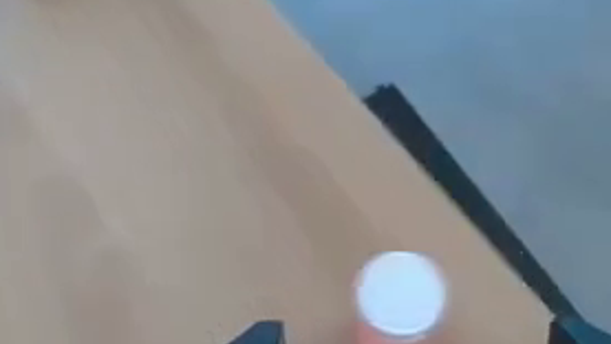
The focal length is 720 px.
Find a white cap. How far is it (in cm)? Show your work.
Position in the image: (402, 292)
Opposite edges: (356, 295), (446, 295)
Apparent size = 446 - 356 = 90 px
True size ≈ 2.7 cm
Depth = focal length × true size / apparent size = 720 × 2.7 / 90 = 21.6 cm
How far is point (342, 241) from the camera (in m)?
0.286
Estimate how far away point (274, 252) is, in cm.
28.3
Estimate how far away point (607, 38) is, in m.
1.534
